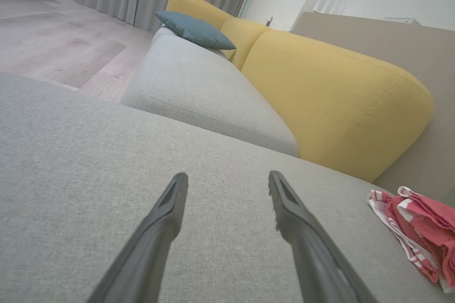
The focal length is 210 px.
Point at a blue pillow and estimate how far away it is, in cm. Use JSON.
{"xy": [190, 27], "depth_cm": 141.2}
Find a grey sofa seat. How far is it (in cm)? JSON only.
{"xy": [72, 158], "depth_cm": 19.7}
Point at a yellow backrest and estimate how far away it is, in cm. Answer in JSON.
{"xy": [351, 103], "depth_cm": 61.8}
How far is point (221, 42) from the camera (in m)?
1.557
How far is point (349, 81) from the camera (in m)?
0.644
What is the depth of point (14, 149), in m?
0.178
